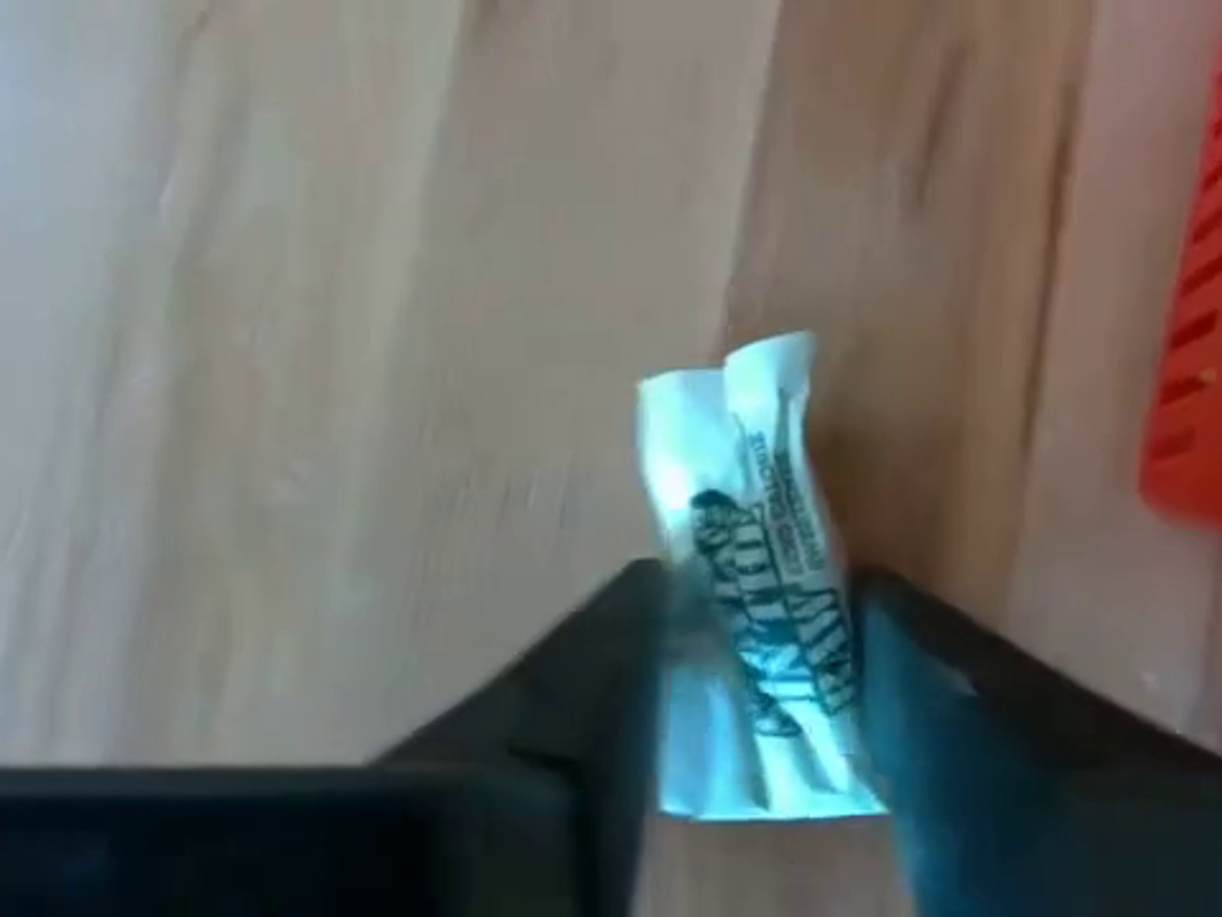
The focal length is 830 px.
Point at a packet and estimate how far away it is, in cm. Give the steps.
Pixel: (765, 762)
Edges: (707, 369), (773, 818)
Apparent size = √((773 - 707)² + (818 - 369)²) = 454 px
True size ≈ 4.8 cm
Distance = focal length · true size / apparent size = 830 · 4.8 / 454 = 8.8 cm
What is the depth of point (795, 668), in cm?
8.7
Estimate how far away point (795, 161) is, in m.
0.09
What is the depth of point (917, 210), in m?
0.09
